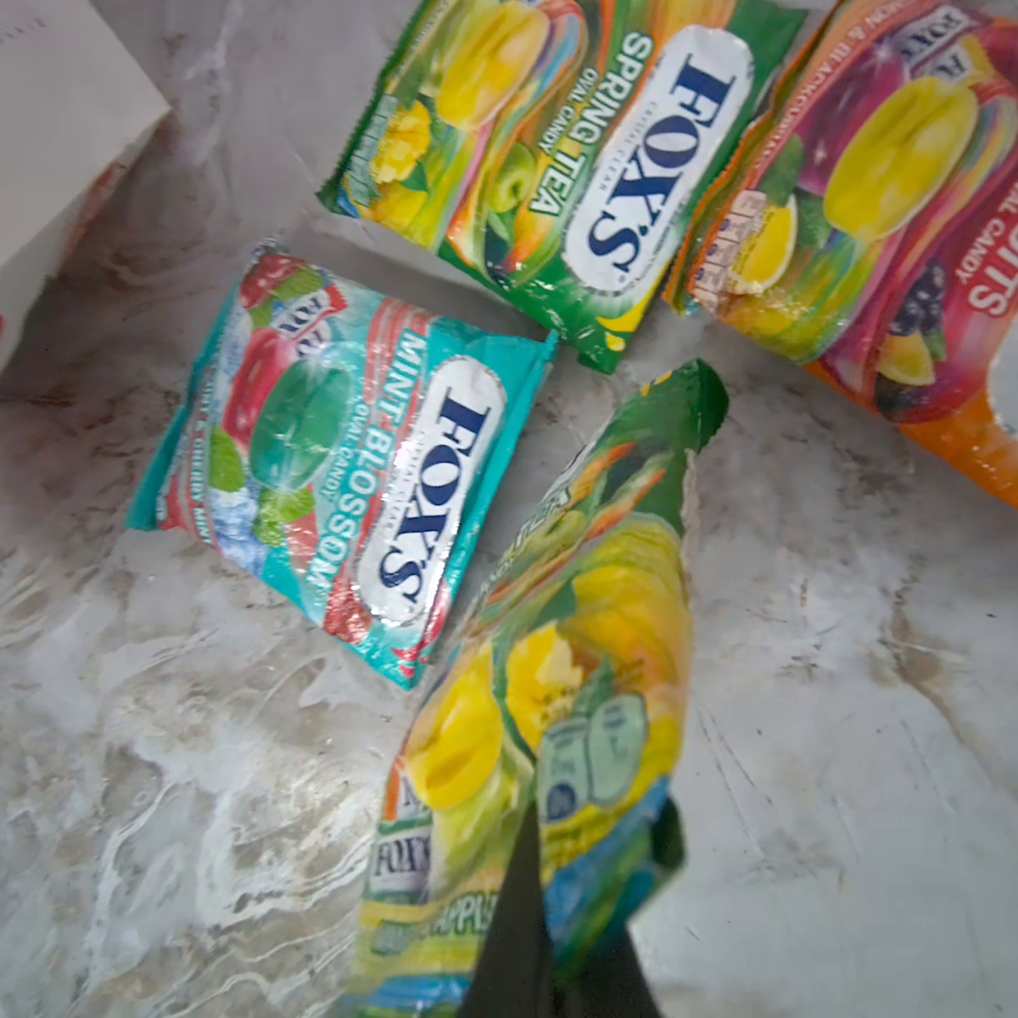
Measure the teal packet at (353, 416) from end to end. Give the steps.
Physical size ~ 11.5 cm
Edges: (277, 589), (404, 302)
Size in pixels = sqrt((404 - 277)**2 + (589 - 302)**2) = 314 px
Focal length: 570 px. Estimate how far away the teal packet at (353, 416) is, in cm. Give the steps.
Depth = focal length * physical size / size in pixels = 570 * 11.5 / 314 = 20.9 cm
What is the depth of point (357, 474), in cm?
21.9
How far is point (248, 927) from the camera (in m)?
0.238
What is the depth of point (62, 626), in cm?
27.5
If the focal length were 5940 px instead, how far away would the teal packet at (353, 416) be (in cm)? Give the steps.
Depth = focal length * physical size / size in pixels = 5940 * 11.5 / 314 = 217.5 cm
